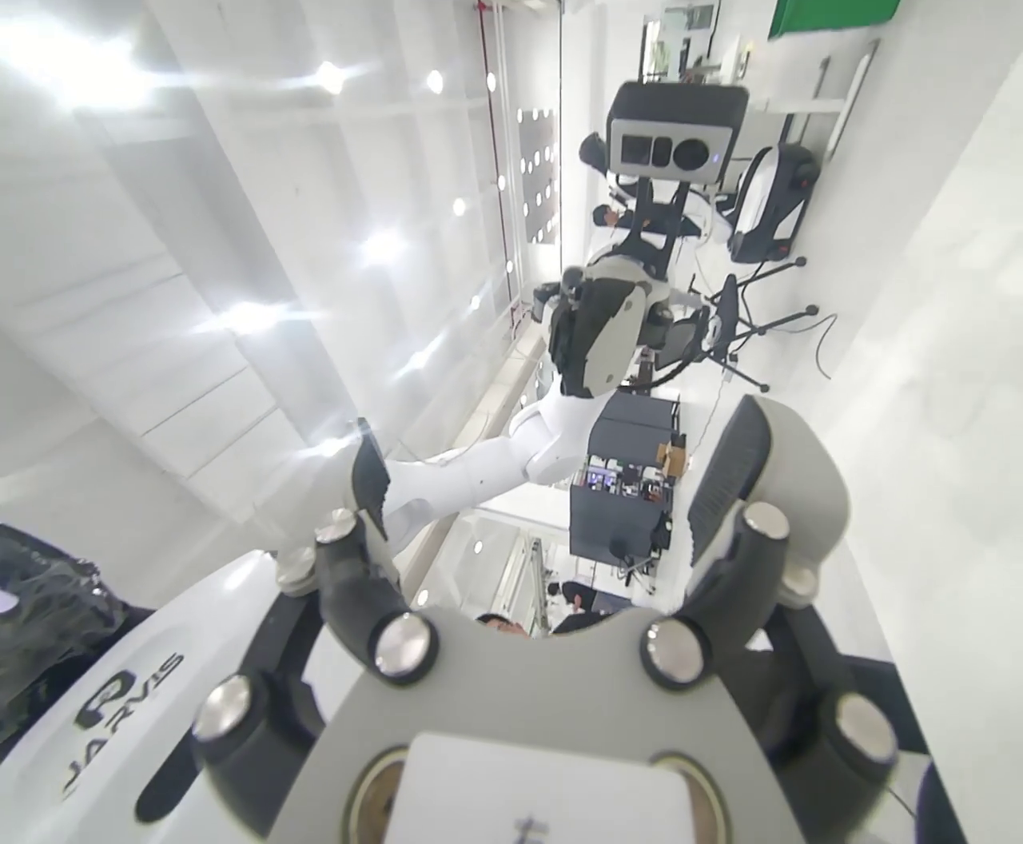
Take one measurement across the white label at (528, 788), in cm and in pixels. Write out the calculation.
Physical size ≈ 3.6 cm
Edge pixels: (400, 788), (686, 788)
Size in pixels = 686 − 400 = 286 px
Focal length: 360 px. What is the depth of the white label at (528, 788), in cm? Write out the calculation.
Distance = focal length × physical size ÷ size in pixels = 360 × 3.6 ÷ 286 = 4.5 cm
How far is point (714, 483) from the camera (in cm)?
8.6
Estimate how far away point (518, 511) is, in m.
5.354
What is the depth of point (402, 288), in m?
4.297
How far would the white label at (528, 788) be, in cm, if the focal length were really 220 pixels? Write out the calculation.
Distance = focal length × physical size ÷ size in pixels = 220 × 3.6 ÷ 286 = 2.8 cm
